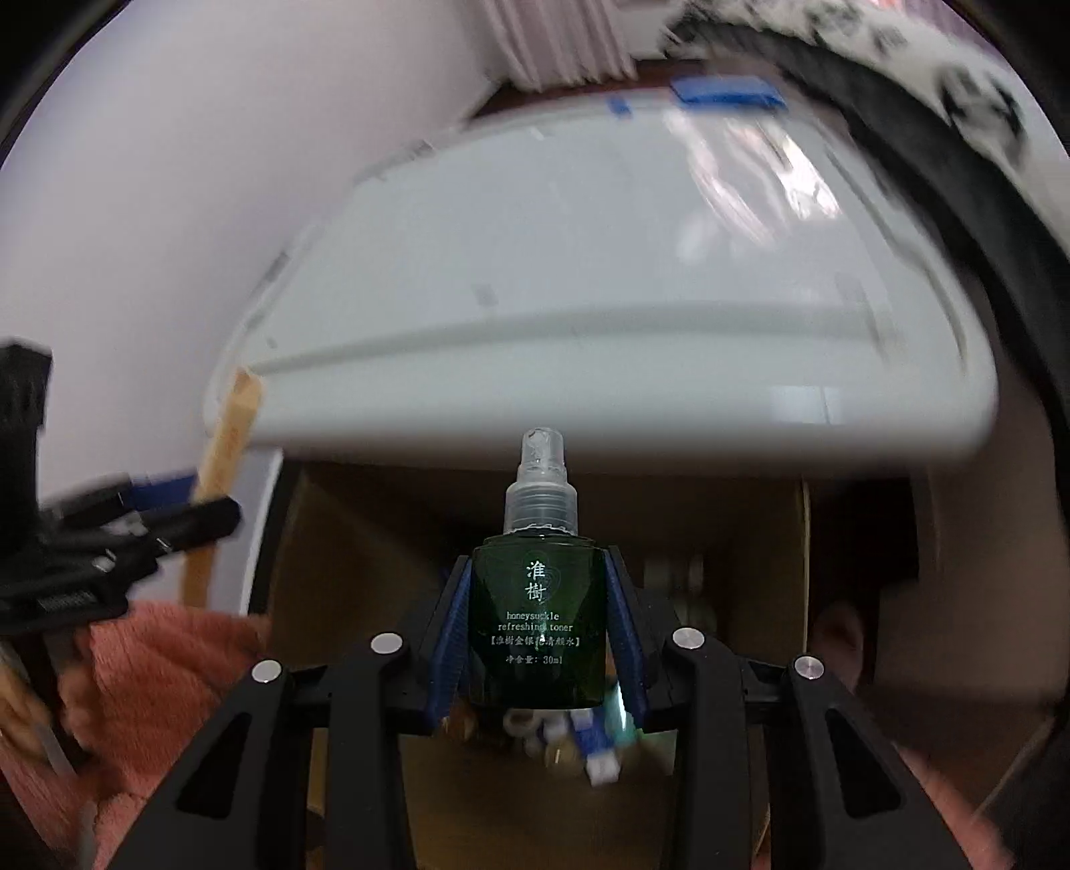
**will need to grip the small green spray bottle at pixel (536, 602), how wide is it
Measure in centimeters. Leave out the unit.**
3.7

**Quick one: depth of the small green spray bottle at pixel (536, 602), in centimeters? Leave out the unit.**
10.0

